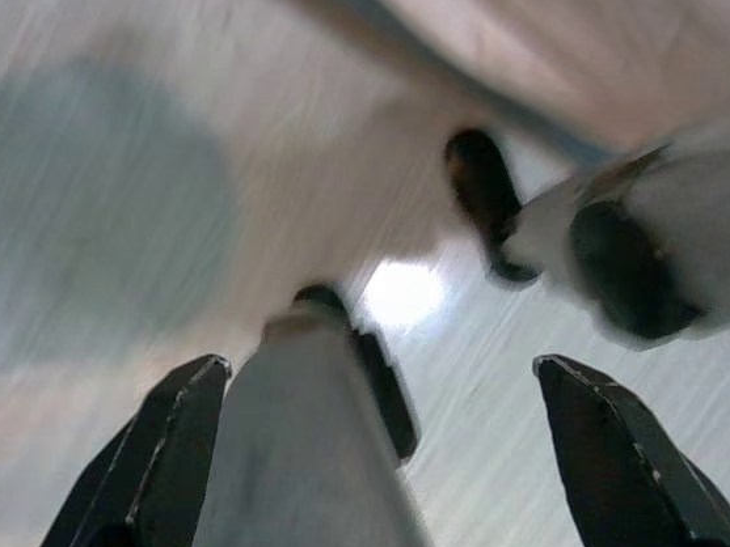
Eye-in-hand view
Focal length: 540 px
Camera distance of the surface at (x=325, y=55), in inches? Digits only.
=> 22.6
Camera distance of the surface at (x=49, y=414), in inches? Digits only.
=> 24.3
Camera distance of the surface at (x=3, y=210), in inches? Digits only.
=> 22.7
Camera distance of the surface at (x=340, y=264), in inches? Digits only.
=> 24.4
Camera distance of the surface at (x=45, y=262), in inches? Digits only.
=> 23.2
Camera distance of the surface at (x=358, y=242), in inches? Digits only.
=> 24.2
